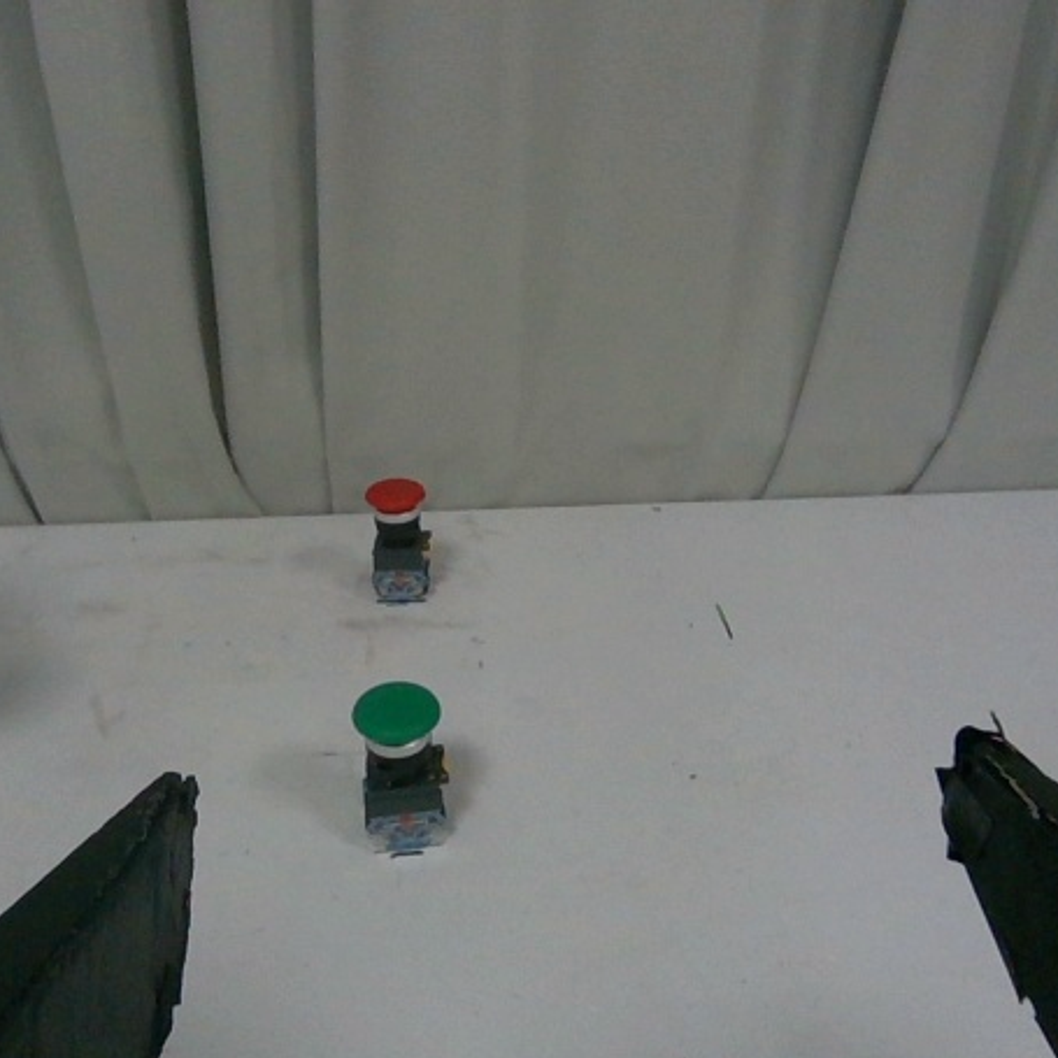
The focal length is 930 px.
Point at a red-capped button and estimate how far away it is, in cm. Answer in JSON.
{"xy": [396, 498], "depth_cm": 58.3}
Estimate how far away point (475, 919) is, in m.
0.397
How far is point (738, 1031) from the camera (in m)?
0.351
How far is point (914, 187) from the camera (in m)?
0.566
